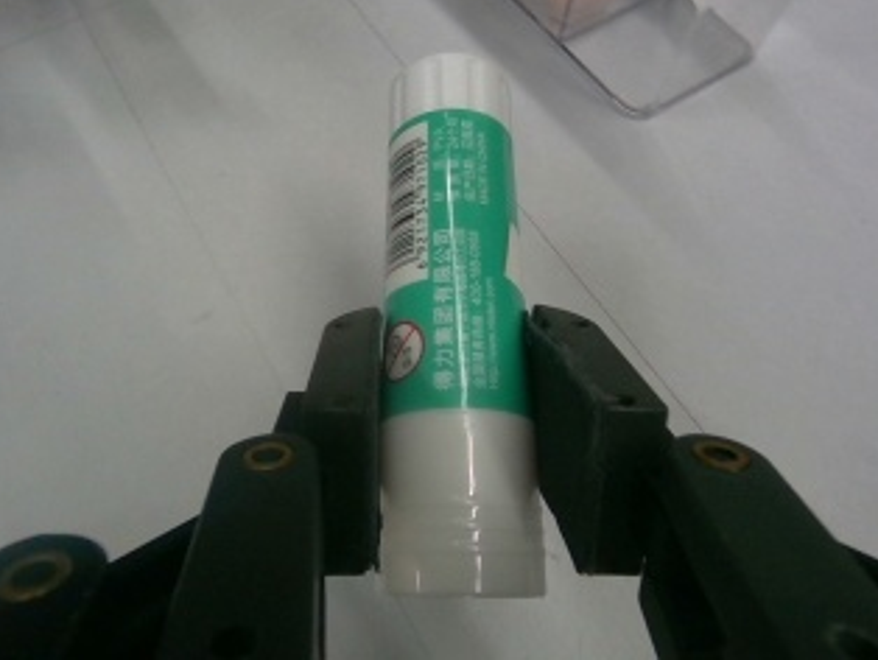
Edge to edge, how wide is the glue stick (centimetres)?
2.1 cm
What's the depth to the glue stick?
Options: 4.0 cm | 8.3 cm
8.3 cm
